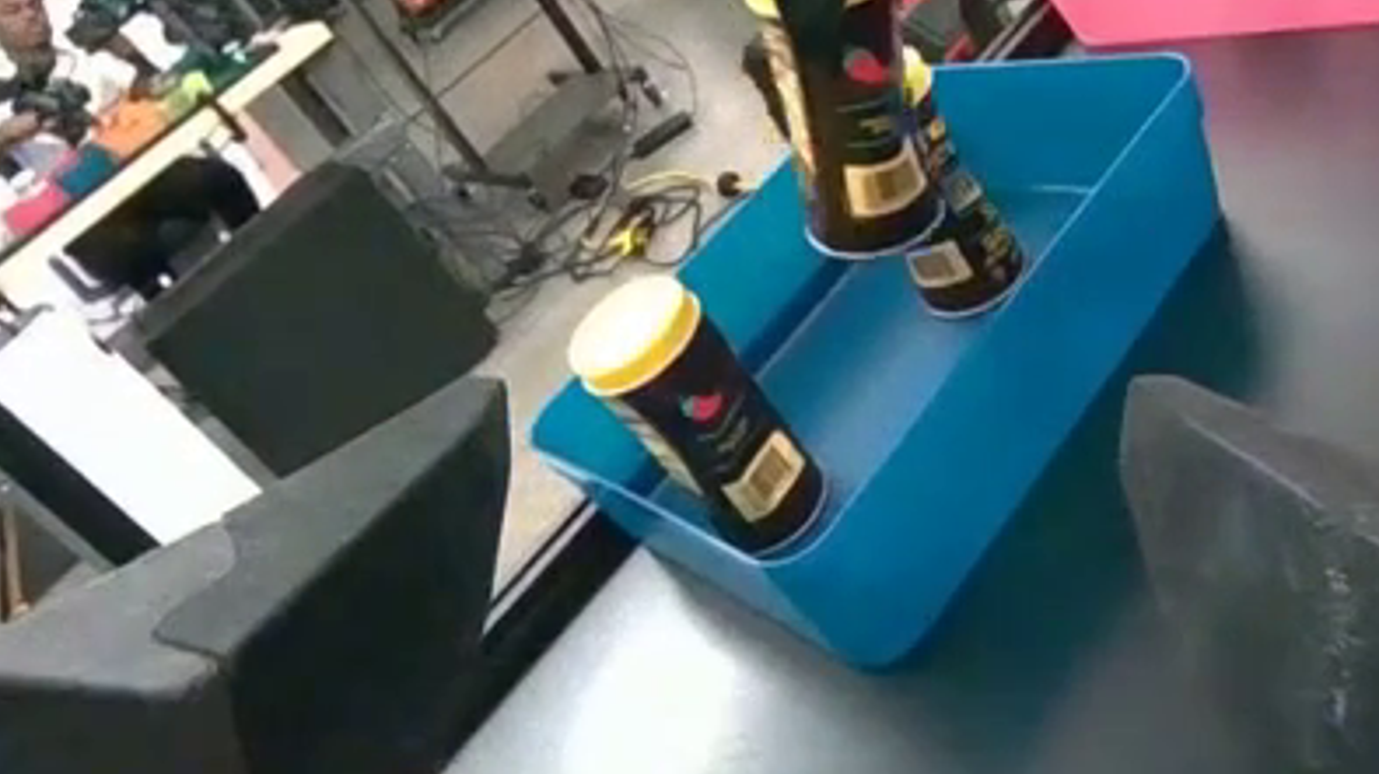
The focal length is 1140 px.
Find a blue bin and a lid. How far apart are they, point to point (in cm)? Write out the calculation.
Blue bin: at (936, 404), depth ~ 35.3 cm
Lid: at (631, 334), depth ~ 40.3 cm
Offset across the image ~ 10.0 cm
Depth offset = 40.3 - 35.3 = 5.0 cm
Total distance = sqrt(offset across the image**2 + depth offset**2) = sqrt(10.0**2 + 5.0**2) = 11.2 cm
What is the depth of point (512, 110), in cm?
407.4
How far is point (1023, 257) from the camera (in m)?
0.49
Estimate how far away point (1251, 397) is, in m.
0.37
